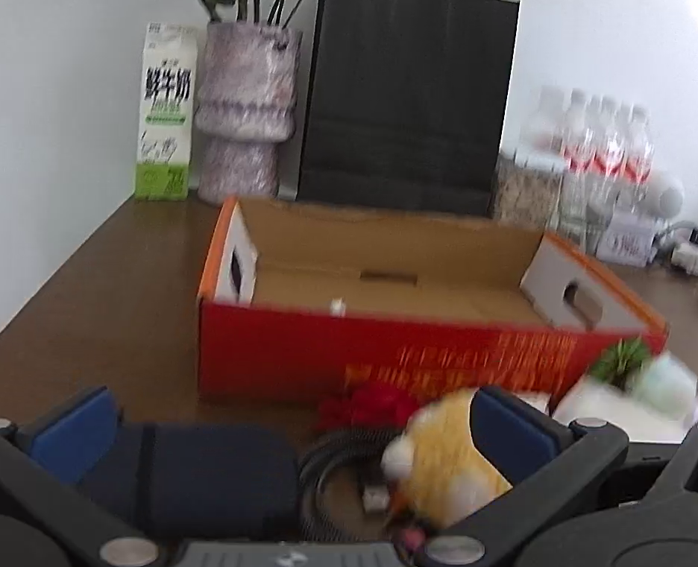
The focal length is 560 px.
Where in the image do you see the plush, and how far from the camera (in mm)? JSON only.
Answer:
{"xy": [448, 463], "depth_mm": 221}

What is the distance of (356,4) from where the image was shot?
0.644m

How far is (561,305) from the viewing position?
0.514m

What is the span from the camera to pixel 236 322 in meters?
0.314

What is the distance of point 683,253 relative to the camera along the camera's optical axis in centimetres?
78.1

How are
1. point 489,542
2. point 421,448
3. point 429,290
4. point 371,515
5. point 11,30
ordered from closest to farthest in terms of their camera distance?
1. point 489,542
2. point 421,448
3. point 371,515
4. point 429,290
5. point 11,30

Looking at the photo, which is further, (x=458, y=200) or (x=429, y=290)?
(x=458, y=200)

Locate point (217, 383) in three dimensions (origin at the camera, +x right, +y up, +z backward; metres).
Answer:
(-0.080, -0.062, -0.334)

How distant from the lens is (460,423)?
231 mm

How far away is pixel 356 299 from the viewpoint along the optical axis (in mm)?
515

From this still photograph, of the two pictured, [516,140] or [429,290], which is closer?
[429,290]

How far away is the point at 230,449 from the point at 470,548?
0.684 ft

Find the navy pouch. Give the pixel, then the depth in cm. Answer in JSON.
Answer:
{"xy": [195, 477], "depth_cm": 23.4}

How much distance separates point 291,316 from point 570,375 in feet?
0.647

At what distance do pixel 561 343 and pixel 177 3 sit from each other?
0.687 metres

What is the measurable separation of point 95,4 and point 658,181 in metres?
0.940

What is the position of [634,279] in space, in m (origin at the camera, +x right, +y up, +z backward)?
(0.400, 0.002, -0.707)

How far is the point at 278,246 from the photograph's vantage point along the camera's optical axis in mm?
541

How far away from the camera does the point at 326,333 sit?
1.060 feet
